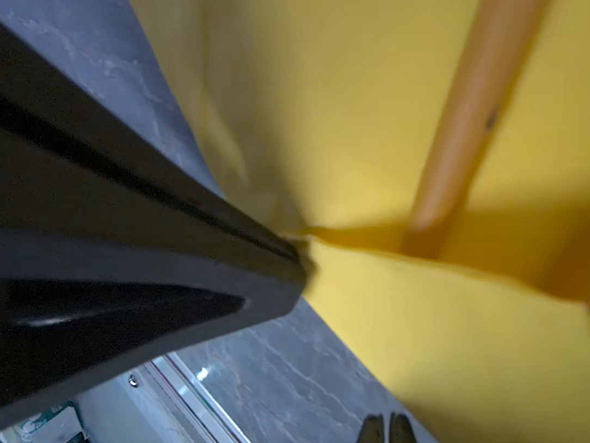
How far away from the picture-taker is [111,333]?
0.318 ft

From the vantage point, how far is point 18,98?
7.5 cm

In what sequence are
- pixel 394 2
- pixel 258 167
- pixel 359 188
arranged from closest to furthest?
1. pixel 394 2
2. pixel 359 188
3. pixel 258 167

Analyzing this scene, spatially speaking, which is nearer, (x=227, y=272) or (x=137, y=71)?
(x=227, y=272)

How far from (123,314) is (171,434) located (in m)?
0.24

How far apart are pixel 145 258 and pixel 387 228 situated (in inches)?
1.85

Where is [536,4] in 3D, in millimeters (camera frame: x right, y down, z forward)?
(33, -28, 44)

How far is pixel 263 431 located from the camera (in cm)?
17.9

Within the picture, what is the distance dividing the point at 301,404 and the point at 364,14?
0.418 ft

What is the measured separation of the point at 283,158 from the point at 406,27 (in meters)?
0.05

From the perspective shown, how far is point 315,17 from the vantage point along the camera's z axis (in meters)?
0.07

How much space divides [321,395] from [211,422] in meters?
0.12

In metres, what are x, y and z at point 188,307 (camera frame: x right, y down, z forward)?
(-0.025, 0.020, 0.100)

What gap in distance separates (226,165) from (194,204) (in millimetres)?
36

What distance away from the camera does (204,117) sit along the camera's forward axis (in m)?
0.12

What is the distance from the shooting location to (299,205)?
0.10m

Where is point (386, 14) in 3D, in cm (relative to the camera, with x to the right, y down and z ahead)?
(1.6, -3.4, 6.2)

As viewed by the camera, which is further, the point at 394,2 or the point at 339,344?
the point at 339,344

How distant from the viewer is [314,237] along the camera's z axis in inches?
3.88

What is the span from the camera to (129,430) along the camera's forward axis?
1.327 feet

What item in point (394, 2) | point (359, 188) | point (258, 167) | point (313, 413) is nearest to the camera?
point (394, 2)

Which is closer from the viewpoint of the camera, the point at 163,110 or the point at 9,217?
the point at 9,217

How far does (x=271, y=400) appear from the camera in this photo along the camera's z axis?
0.527 ft
